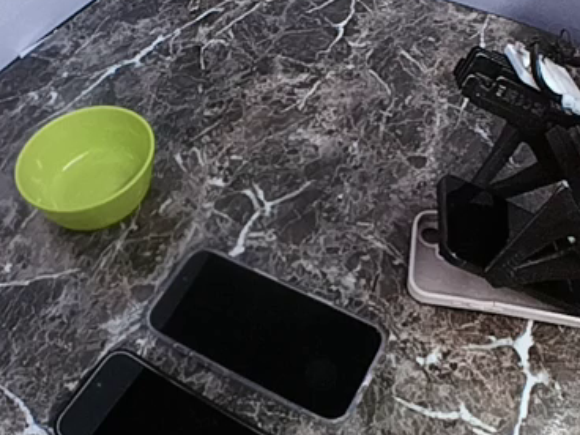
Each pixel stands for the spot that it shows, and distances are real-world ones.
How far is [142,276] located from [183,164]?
0.11m

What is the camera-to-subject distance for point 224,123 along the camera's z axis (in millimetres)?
482

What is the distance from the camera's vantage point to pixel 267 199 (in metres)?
0.43

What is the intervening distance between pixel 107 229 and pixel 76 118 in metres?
0.10

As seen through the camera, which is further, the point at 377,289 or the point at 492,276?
the point at 377,289

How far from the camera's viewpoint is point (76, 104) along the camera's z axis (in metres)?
0.51

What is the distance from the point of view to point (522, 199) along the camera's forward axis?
408 mm

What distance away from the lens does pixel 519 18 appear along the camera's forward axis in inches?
26.07

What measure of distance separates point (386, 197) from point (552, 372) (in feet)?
0.61

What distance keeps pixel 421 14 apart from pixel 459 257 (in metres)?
0.39

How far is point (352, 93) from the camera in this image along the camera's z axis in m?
0.51

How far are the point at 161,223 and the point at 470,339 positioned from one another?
24.5 cm

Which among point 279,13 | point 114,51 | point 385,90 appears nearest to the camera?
point 385,90

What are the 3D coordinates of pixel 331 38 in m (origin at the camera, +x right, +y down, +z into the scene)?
(0.049, -0.193, 0.568)

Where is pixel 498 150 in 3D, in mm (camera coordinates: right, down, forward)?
(142, -44, 346)

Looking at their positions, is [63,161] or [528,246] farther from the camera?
[63,161]

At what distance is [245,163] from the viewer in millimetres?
451

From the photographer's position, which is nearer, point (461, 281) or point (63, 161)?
point (461, 281)

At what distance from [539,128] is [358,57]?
0.29 m

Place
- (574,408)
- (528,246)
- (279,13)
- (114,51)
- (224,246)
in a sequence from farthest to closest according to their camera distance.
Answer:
1. (279,13)
2. (114,51)
3. (224,246)
4. (574,408)
5. (528,246)

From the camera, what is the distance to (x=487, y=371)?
335 millimetres

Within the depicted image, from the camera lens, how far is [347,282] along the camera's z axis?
1.242 feet

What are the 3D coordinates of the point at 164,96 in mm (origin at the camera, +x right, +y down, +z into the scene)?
(-121, -118, 508)
